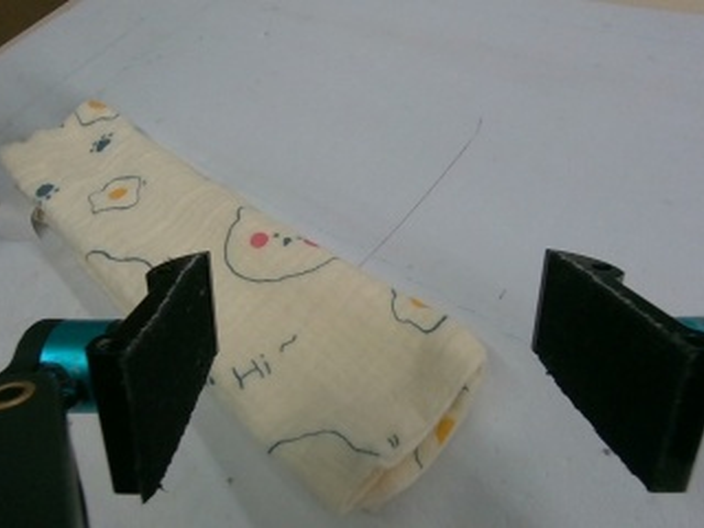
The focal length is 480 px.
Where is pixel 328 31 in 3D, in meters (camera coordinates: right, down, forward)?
(-0.016, -0.157, 0.321)

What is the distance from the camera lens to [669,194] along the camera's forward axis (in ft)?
0.629

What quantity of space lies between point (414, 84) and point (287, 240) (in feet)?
0.430

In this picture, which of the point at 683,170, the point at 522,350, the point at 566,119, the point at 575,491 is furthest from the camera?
the point at 566,119

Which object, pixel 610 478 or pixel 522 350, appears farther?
pixel 522 350

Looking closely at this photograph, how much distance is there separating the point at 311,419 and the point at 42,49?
0.468 metres

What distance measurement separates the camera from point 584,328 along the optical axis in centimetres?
9.2

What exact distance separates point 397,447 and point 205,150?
0.210 m

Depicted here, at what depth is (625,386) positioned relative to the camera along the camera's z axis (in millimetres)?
81

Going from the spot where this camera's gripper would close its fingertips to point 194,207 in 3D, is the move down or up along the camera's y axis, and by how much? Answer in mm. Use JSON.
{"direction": "up", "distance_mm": 32}

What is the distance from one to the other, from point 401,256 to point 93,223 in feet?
0.481

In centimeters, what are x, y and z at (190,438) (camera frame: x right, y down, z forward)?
(-6.1, 6.6, 17.6)

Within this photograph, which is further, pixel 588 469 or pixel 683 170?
pixel 683 170

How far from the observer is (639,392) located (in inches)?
3.07

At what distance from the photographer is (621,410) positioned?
82 millimetres

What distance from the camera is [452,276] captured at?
192mm

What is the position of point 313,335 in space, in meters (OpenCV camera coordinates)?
(-0.014, 0.025, 0.168)

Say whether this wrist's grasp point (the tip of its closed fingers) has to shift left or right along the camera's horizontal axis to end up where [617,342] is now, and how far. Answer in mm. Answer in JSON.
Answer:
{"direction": "right", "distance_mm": 42}

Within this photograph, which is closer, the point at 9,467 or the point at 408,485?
the point at 9,467

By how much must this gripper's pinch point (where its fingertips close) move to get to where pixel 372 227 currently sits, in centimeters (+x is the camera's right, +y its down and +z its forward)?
(0.7, -2.3, 10.2)

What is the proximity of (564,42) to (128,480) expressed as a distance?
282 mm

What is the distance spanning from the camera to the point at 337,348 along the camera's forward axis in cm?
16.3

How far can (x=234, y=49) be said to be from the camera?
340mm

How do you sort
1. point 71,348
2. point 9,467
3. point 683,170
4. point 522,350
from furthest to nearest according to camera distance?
point 683,170
point 522,350
point 71,348
point 9,467

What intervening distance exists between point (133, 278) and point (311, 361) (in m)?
0.088

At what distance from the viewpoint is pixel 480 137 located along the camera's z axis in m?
0.232

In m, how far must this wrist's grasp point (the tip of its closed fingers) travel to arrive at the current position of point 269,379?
0.062
